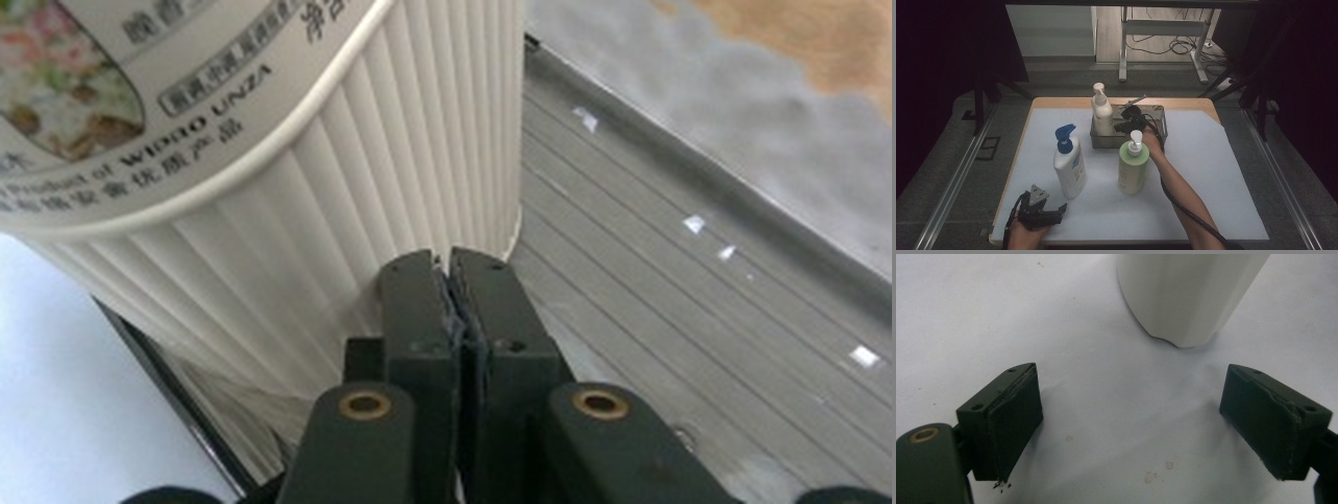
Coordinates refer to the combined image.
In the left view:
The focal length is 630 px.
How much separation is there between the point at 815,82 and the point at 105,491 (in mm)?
208

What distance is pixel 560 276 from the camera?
184 mm

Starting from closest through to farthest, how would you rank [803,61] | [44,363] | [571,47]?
[803,61] < [44,363] < [571,47]

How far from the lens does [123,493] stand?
0.161m

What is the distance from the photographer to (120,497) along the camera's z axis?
0.160m

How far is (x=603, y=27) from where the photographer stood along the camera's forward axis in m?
0.200

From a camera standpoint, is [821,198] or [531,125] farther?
[531,125]

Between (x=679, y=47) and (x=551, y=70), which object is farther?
(x=551, y=70)

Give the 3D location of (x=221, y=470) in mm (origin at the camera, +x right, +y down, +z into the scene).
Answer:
(-60, 59, 163)

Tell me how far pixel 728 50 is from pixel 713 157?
37mm

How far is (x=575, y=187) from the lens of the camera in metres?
0.197

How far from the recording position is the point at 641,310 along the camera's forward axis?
178 mm

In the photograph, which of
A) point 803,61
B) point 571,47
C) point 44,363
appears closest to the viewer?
point 803,61

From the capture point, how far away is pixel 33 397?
173 mm

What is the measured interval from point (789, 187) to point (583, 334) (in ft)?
0.236

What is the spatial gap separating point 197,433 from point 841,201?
18.4 cm

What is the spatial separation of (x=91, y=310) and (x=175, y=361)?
0.112 ft

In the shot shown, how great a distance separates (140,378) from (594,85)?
0.170 metres

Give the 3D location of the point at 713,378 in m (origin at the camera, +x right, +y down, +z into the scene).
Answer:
(0.069, 0.033, 0.169)

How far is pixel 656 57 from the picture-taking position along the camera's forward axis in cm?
19.1

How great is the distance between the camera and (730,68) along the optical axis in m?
0.173

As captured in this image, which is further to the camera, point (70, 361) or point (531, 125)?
point (531, 125)

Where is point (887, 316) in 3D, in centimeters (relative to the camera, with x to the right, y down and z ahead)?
(11.5, 1.7, 17.5)
